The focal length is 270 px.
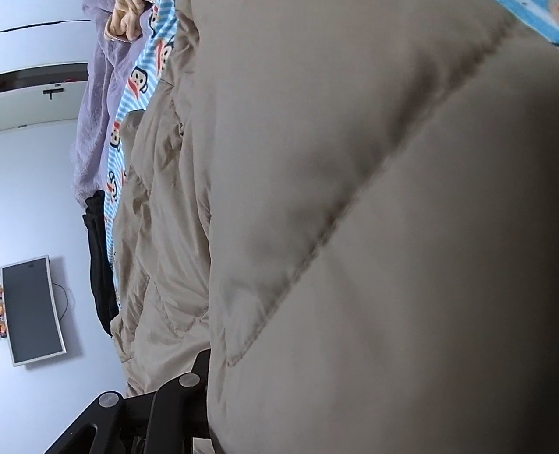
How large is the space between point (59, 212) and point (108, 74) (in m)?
1.76

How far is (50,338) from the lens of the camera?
111.9 cm

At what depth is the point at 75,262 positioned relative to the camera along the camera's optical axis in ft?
5.10

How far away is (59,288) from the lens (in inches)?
54.32

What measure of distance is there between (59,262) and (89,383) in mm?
919

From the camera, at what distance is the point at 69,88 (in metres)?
1.69

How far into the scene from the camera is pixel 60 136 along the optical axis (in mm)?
1927

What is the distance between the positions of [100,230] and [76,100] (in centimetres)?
241.8

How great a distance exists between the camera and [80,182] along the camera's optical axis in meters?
0.73

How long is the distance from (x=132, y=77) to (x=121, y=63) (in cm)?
19.8

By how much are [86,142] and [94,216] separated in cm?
24.4

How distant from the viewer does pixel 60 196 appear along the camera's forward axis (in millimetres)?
1699

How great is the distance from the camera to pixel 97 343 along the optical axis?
1372 mm

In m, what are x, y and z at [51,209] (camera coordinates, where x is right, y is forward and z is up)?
(-1.865, 1.593, 0.213)

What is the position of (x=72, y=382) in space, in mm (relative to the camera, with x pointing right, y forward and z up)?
(-1350, 1109, -969)

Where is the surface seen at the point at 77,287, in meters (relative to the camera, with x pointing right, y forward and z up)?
(-1.457, 1.476, -0.393)

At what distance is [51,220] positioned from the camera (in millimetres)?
1560

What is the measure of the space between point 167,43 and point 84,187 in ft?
2.30
